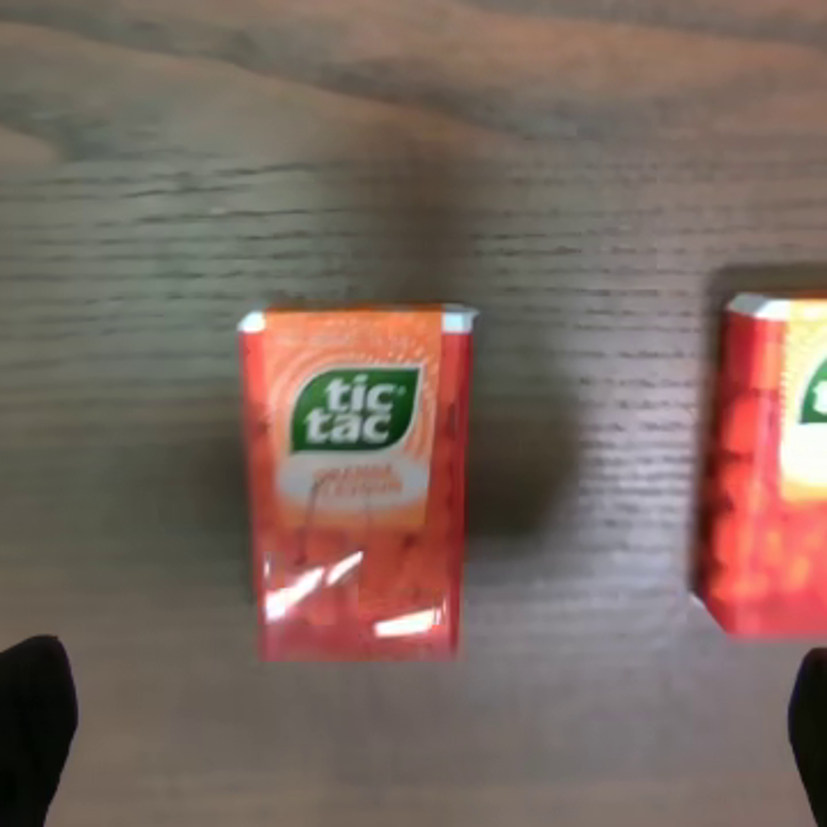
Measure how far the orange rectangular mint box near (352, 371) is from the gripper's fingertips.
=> About 2.0 inches from the orange rectangular mint box near (352, 371).
